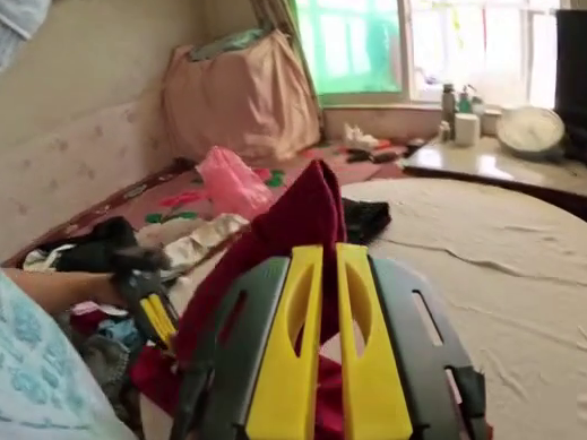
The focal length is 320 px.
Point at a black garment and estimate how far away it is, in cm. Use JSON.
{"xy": [367, 224], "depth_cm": 78.2}
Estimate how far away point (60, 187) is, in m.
1.634
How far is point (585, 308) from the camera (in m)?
0.508
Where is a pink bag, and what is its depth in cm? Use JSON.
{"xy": [231, 186], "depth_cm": 114.6}
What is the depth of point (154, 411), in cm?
46.4
